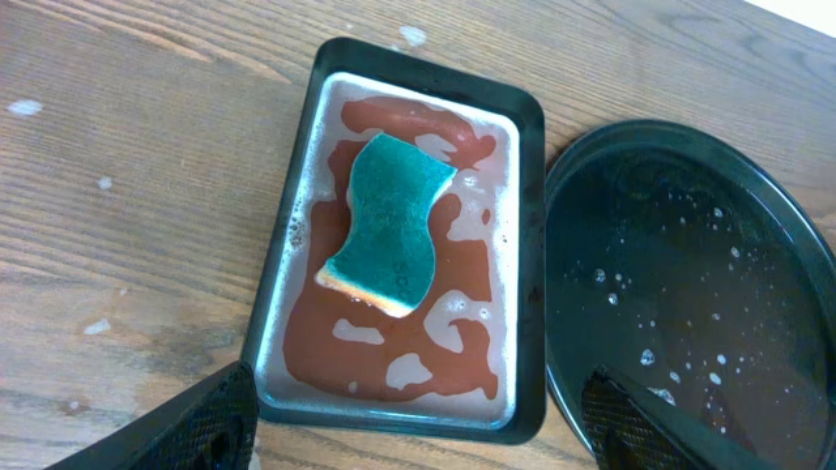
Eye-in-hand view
depth to the small rectangular metal tray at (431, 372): 285mm
range to the sponge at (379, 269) from gripper tips: 181mm
gripper lateral delta to the small rectangular metal tray: 7mm to the right
